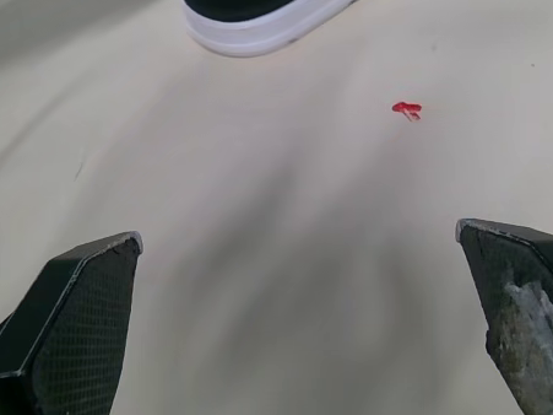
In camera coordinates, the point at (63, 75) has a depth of 26.9 cm.
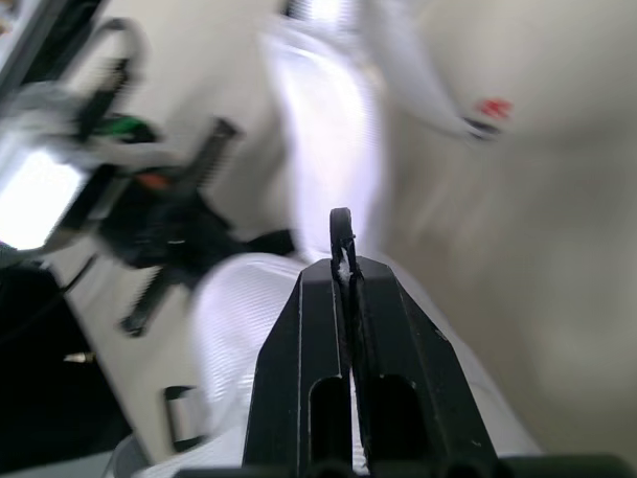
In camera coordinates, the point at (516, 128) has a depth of 16.9 cm.
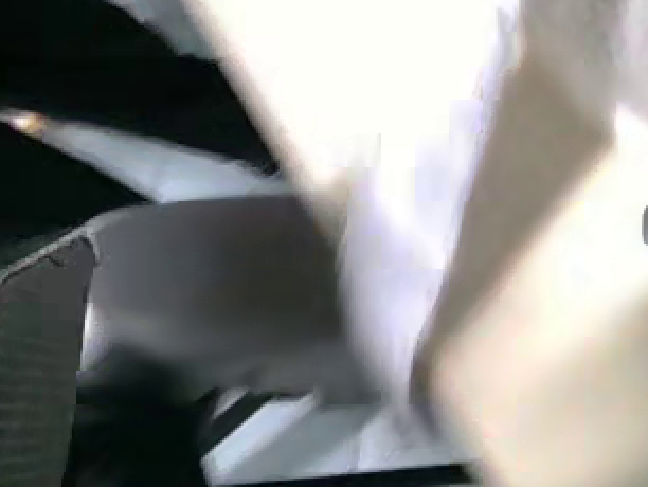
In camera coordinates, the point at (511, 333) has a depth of 11.4 cm.
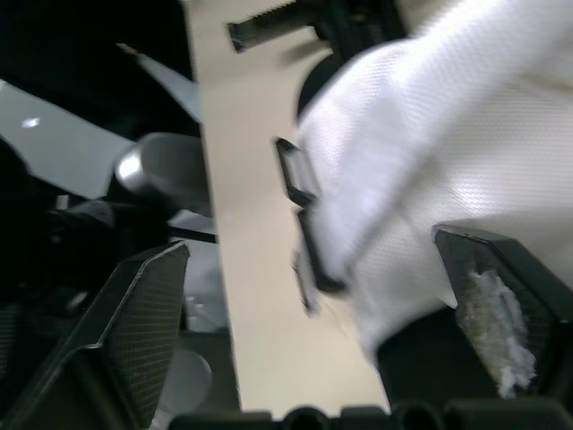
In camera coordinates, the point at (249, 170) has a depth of 20.7 cm.
